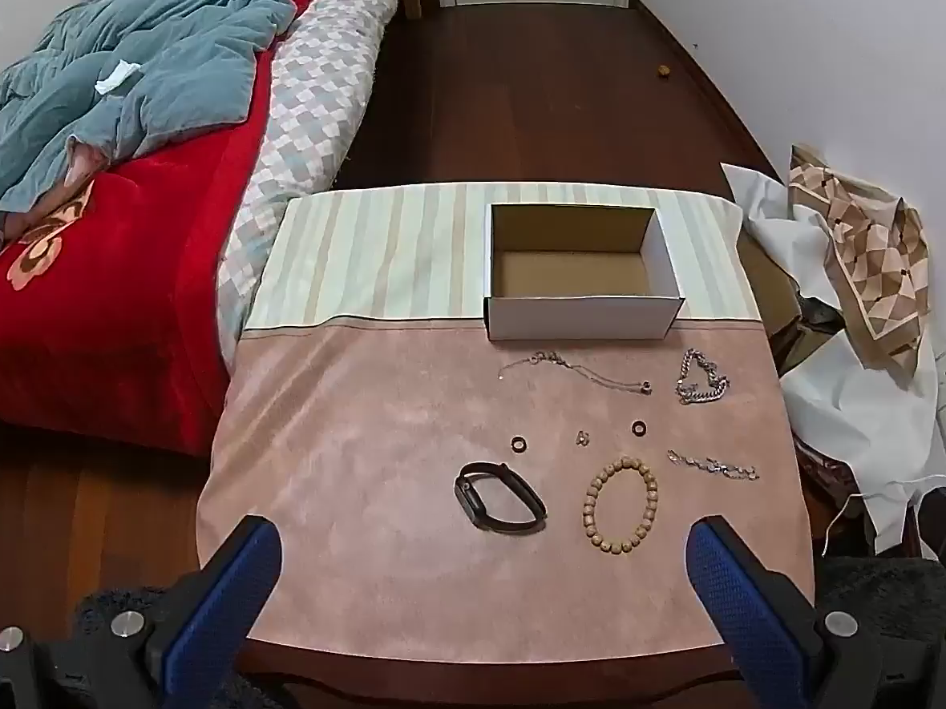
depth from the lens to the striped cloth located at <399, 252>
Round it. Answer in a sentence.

The striped cloth located at <399, 252> has a depth from the camera of 54 cm.

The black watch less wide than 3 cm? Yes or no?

no

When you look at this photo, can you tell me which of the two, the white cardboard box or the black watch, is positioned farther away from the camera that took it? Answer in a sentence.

Between the white cardboard box and the black watch, the one lying at greater depth is the white cardboard box.

